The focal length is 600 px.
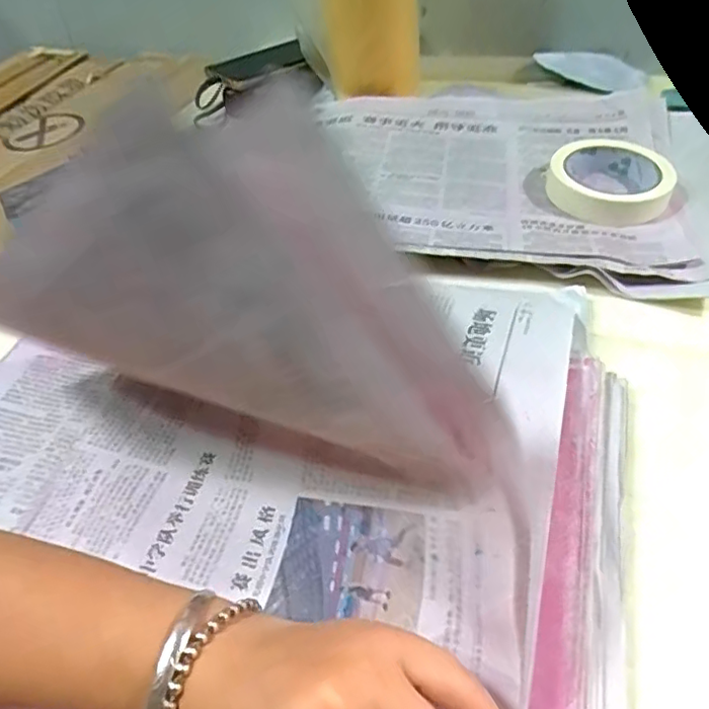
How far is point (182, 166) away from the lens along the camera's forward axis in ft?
0.620

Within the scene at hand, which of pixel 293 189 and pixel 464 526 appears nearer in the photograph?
pixel 293 189

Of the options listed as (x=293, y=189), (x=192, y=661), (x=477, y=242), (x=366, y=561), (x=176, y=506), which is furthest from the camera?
(x=477, y=242)

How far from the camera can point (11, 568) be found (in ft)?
0.860

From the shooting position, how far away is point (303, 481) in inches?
12.18

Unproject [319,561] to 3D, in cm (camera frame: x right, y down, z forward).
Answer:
(-1.7, 9.9, 28.8)

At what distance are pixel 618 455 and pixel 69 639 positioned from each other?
0.937ft

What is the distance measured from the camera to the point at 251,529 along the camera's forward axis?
1.018ft

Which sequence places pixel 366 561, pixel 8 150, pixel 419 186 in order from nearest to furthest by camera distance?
pixel 366 561, pixel 419 186, pixel 8 150

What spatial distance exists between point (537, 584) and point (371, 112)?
50.7cm

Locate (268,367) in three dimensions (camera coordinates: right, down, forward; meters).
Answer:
(-0.031, 0.005, 0.218)

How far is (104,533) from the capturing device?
32.1 cm

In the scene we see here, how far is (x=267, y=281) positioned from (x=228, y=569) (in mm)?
166

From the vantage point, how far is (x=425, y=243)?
461mm

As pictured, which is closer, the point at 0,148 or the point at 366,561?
the point at 366,561

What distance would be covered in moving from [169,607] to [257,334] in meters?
0.124

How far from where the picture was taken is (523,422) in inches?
12.28

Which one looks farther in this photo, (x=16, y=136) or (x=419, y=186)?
(x=16, y=136)

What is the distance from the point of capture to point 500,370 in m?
0.350

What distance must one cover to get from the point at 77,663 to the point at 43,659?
0.056 ft

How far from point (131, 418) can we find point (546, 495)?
9.77 inches

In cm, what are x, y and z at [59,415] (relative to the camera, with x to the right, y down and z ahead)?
(-19.1, 4.0, 38.7)

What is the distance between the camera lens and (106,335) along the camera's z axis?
0.238m
